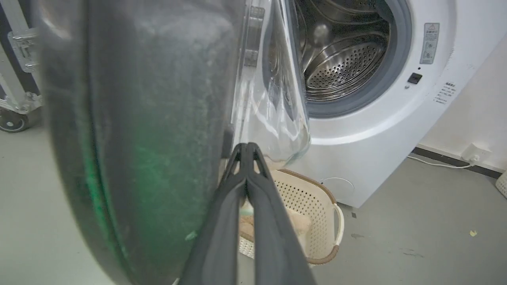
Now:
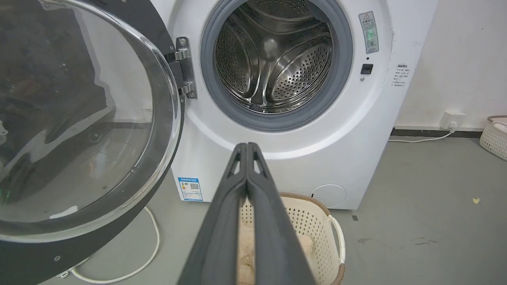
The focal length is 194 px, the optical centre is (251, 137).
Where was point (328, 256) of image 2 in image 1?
[323, 237]
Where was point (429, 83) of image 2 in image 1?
[465, 111]
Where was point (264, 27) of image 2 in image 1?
[320, 11]
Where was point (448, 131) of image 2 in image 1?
[468, 163]
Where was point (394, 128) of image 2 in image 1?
[417, 146]
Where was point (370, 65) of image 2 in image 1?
[419, 76]
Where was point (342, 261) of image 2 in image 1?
[337, 243]
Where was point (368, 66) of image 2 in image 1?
[416, 76]
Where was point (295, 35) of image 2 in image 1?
[349, 27]
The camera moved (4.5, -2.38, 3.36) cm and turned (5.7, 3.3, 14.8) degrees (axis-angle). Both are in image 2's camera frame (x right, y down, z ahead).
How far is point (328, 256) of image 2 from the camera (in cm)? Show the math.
Match in image 1: (323, 237)
Lens distortion: small
Corrected for the turn = (323, 237) rotated by (-5.7, -3.3, -14.8) degrees = (340, 238)
Shift in y = 238 - 256 = -18 px
Pixels from centre = 238 - 137 = 101 px
Depth = (focal length * move down - pixels from centre * move ahead) / shift = (194 * (-2.38) - 101 * 3.36) / (-18) = (-461.72 - 339.36) / (-18) = -801.08 / (-18) = 44.5 cm
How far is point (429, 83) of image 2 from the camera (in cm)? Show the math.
Match in image 1: (465, 111)
Lens distortion: too large to triangulate
Estimated depth: about 91.2 cm
